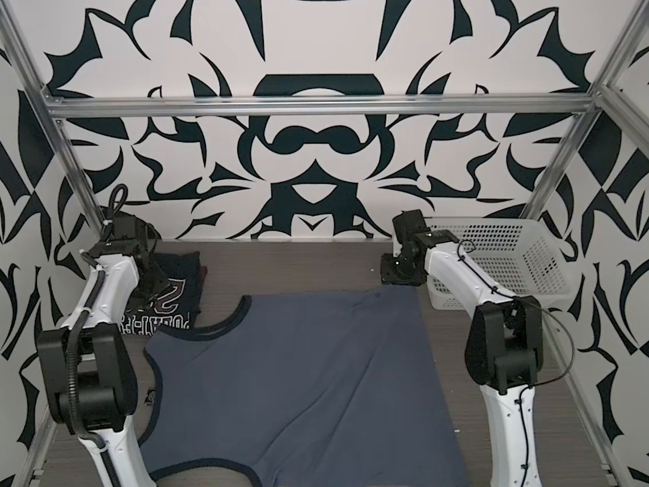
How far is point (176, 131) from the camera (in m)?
1.019
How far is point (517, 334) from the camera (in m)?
0.668
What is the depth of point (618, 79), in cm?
89.1
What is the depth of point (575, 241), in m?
1.027
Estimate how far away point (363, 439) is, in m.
0.873
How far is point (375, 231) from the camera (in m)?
1.260
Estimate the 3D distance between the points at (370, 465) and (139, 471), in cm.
42.9
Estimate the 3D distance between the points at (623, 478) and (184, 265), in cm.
108.3
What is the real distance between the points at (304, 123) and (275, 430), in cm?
69.1
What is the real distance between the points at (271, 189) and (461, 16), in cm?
56.7
